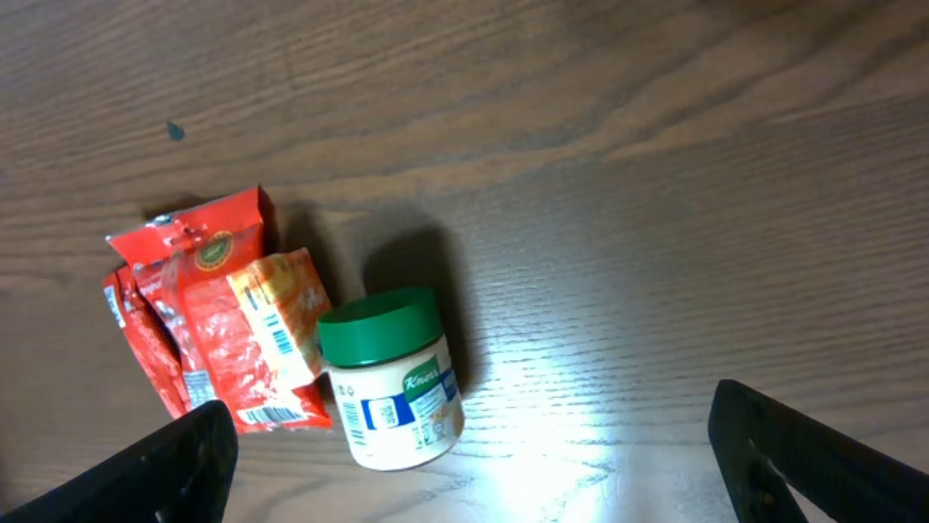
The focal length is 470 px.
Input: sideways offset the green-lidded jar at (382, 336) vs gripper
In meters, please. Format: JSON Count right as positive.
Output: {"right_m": -0.039}
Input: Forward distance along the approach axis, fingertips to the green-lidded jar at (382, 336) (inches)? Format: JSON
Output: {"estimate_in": 4.9}
